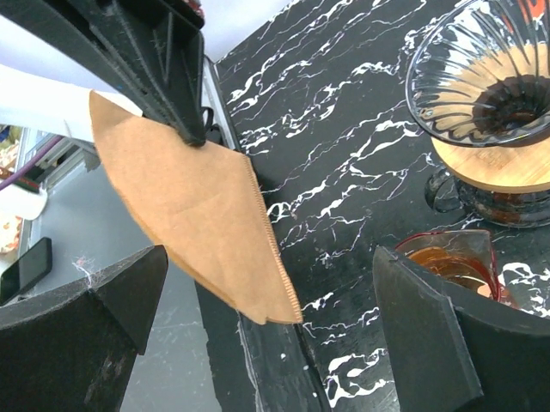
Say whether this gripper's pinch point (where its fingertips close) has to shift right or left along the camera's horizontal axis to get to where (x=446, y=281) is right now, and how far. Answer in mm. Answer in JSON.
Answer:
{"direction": "right", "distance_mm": 51}

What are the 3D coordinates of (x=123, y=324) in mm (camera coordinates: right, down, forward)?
(-45, 35, 111)

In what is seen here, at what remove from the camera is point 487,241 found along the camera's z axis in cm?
21.9

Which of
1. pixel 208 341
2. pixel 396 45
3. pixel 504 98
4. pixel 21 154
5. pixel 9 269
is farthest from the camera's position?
pixel 21 154

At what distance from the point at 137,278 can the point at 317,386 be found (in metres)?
0.30

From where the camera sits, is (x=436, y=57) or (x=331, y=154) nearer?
(x=436, y=57)

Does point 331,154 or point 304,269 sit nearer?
point 304,269

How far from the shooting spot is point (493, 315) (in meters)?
0.08

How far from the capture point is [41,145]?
92.9cm

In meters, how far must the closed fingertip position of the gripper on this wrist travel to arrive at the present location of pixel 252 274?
0.04

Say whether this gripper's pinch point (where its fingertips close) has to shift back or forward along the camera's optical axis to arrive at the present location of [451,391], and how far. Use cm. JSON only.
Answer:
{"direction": "back", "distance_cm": 7.0}

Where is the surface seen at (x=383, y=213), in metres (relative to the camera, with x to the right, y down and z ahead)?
(0.118, 0.008, 0.399)

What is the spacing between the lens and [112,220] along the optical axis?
0.68 m

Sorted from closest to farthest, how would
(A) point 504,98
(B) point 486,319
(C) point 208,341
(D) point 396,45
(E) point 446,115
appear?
(B) point 486,319 → (E) point 446,115 → (A) point 504,98 → (C) point 208,341 → (D) point 396,45

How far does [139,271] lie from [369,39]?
499 mm

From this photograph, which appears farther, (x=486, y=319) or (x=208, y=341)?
(x=208, y=341)

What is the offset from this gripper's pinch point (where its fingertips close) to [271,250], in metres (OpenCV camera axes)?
(0.001, 0.006, 0.061)

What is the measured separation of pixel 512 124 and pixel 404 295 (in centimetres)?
22.8

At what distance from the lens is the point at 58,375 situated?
0.08m

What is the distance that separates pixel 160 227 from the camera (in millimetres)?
157

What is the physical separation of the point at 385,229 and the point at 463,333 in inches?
12.81

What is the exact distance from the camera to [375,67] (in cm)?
48.9

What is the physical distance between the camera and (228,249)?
0.18 meters

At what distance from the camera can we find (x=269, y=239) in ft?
0.71

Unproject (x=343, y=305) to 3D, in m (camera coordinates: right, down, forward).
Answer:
(0.071, 0.103, 0.382)

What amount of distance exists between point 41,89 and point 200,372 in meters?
0.38

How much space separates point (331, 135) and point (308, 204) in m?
0.10
